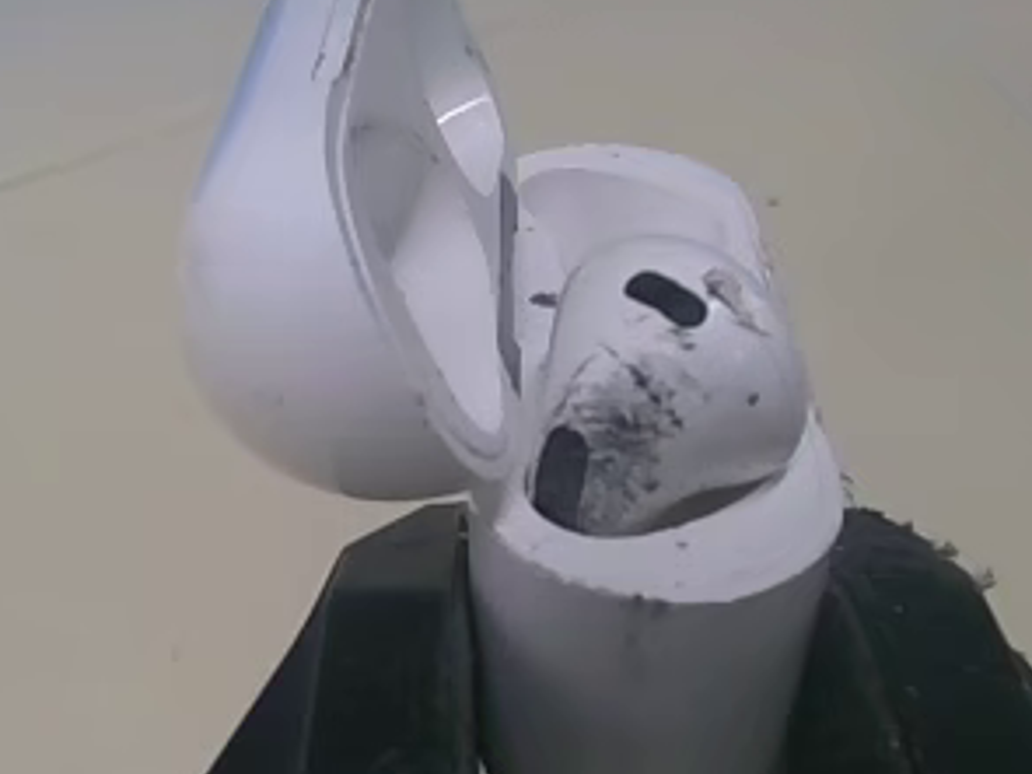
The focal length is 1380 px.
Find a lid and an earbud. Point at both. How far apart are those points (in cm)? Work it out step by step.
Lid: pixel (348, 239), depth ~ 6.5 cm
Earbud: pixel (673, 390), depth ~ 6.9 cm
Offset in the image plane ~ 1.7 cm
Depth offset = 6.9 - 6.5 = 0.4 cm
Distance = sqrt(offset in the image plane**2 + depth offset**2) = sqrt(1.7**2 + 0.4**2) = 1.7 cm
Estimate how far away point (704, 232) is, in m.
0.083
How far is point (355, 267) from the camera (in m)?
0.065
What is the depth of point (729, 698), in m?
0.073
